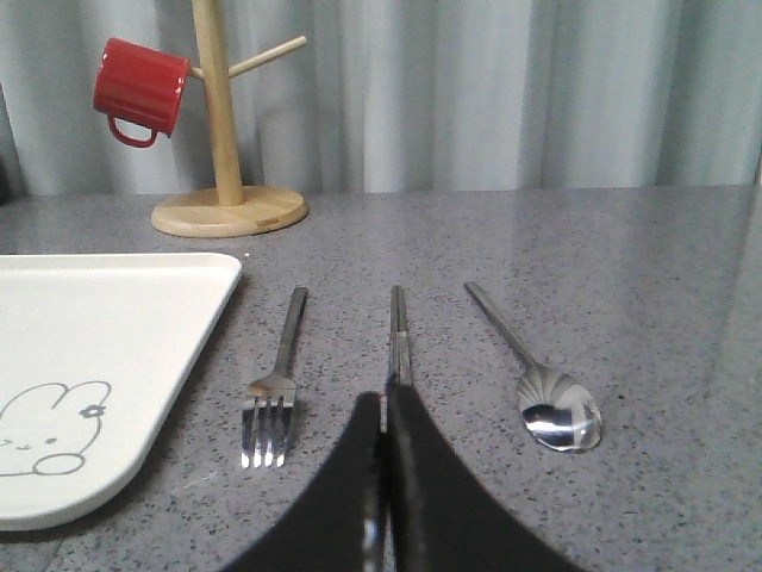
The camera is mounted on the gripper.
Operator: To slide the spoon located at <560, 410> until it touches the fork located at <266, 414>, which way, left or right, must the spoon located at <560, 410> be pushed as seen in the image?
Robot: left
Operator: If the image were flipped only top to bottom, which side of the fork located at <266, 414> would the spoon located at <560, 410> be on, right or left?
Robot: right
